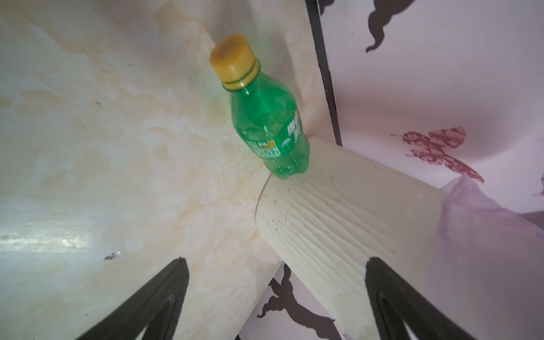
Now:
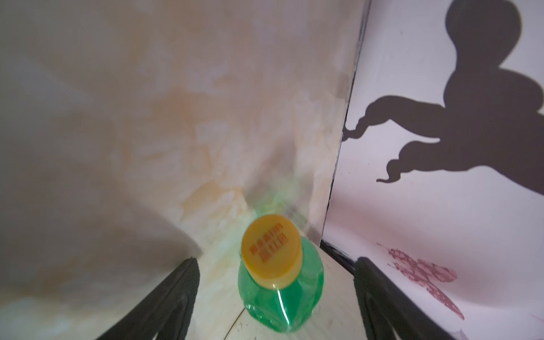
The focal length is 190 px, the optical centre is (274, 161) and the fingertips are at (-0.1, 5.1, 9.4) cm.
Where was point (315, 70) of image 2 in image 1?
out of view
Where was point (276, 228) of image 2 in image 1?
[230, 40]
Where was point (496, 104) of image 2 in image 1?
out of view
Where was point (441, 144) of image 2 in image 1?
out of view
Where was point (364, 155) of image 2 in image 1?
[346, 24]
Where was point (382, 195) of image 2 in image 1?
[376, 68]
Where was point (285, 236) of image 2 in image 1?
[236, 42]
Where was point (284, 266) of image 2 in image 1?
[234, 54]
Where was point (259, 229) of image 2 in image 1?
[218, 44]
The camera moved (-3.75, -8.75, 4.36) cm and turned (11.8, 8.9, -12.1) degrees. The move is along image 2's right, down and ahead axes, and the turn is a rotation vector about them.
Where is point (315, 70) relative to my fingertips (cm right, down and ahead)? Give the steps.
Same point in image 1: out of view, so can't triangulate
Estimated depth ≈ 9.5 cm
Right of the camera ≈ 2.0 cm
Down from the camera ≈ -4.3 cm
Offset = (right, down, depth) - fingertips = (2.0, -4.3, 9.5) - (-0.1, 5.1, 9.4) = (2.1, -9.4, 0.1) cm
Between the fingers? no
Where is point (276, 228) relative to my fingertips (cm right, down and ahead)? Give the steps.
Same point in image 1: (230, 40)
Lens distortion: small, but non-square pixels can throw off triangulation
Estimated depth ≈ 9.4 cm
Right of the camera ≈ 0.1 cm
Down from the camera ≈ 3.1 cm
Offset = (right, down, depth) - fingertips = (0.1, 3.1, 9.4) - (-0.1, 5.1, 9.4) = (0.2, -2.0, 0.0) cm
Between the fingers? no
